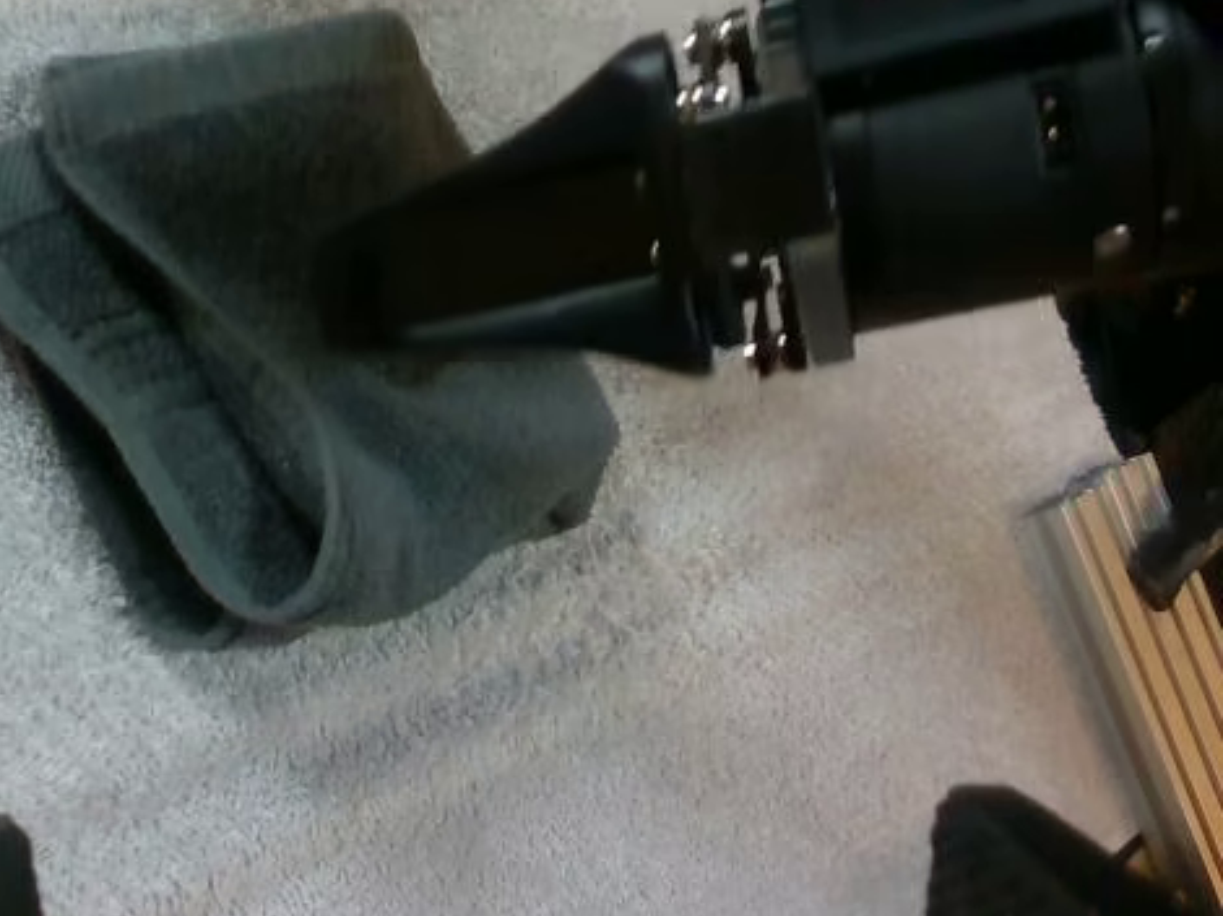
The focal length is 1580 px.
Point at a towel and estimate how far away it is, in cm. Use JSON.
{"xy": [209, 331], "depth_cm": 35.5}
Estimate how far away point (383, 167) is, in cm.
37.1
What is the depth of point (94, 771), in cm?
34.9
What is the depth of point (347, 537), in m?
0.336
